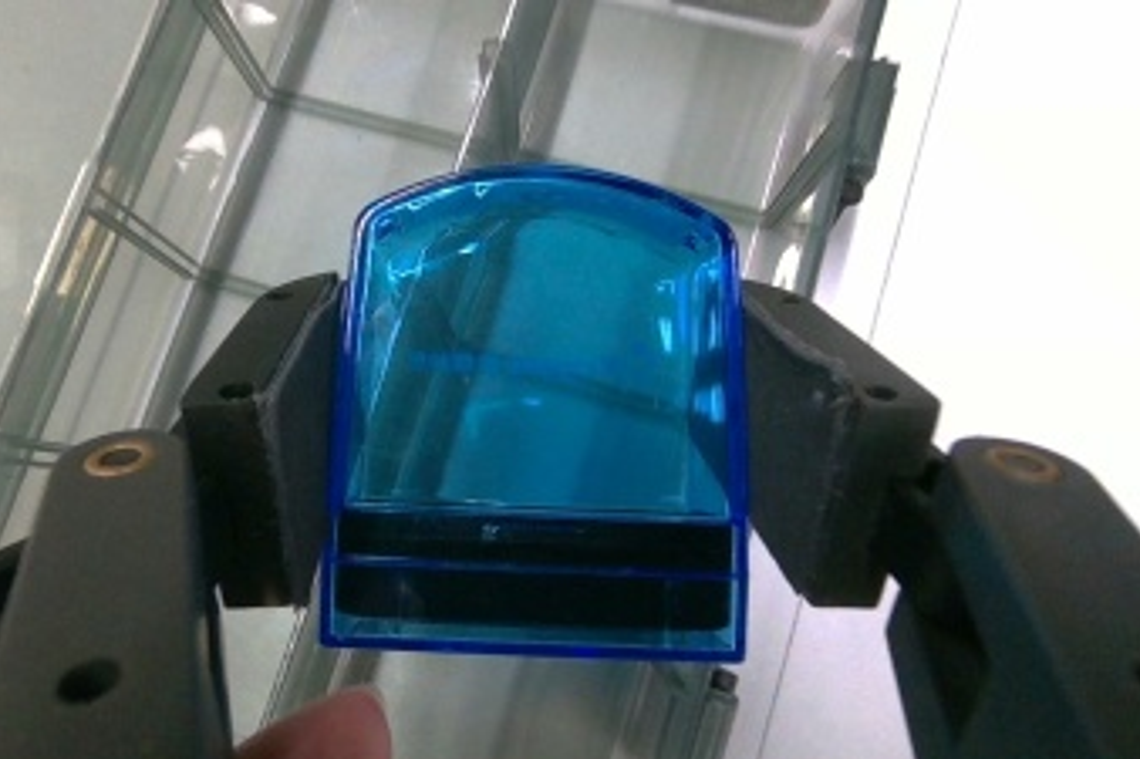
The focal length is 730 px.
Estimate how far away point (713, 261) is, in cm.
9.1
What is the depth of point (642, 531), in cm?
8.4
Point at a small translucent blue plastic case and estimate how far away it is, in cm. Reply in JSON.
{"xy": [541, 467], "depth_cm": 8.6}
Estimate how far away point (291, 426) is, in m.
0.077
